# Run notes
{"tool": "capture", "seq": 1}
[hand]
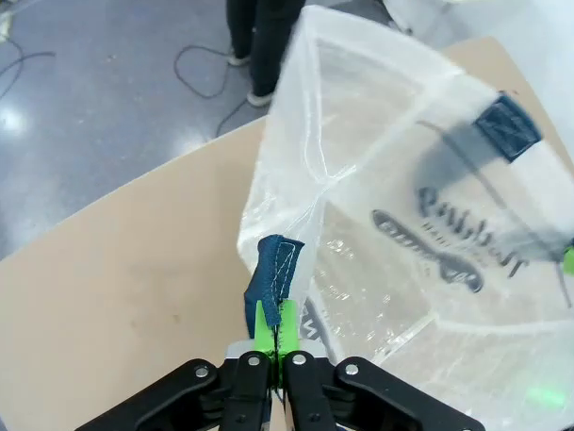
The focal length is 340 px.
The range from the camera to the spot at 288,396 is nine centimetres.
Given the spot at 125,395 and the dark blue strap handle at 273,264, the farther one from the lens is the spot at 125,395.
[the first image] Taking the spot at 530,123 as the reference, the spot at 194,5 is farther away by one hundred thirty-four centimetres.
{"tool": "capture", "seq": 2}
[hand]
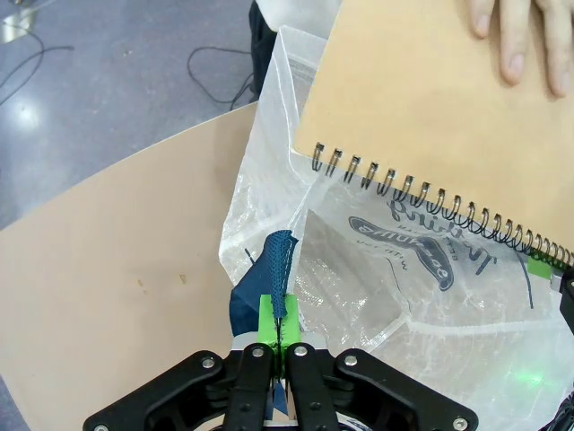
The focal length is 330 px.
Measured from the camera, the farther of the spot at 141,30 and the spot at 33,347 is the spot at 141,30.
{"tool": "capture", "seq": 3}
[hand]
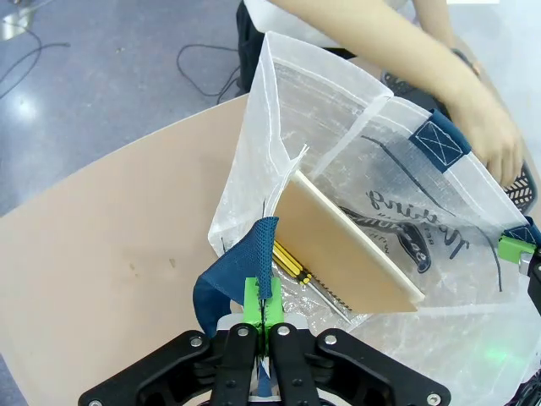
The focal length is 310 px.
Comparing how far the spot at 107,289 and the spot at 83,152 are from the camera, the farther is the spot at 83,152.
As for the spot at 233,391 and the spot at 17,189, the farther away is the spot at 17,189.
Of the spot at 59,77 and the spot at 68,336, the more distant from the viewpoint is the spot at 59,77.
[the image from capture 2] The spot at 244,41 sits one hundred forty-six centimetres from the camera.
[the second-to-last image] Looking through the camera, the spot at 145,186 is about forty-three centimetres away.
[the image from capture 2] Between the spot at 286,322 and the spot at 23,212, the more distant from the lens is the spot at 23,212.
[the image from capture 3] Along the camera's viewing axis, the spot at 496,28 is eighty-six centimetres out.
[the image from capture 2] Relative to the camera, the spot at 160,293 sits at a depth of forty centimetres.
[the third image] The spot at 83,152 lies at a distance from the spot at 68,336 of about one hundred fourteen centimetres.
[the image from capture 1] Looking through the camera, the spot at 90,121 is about one hundred thirty centimetres away.
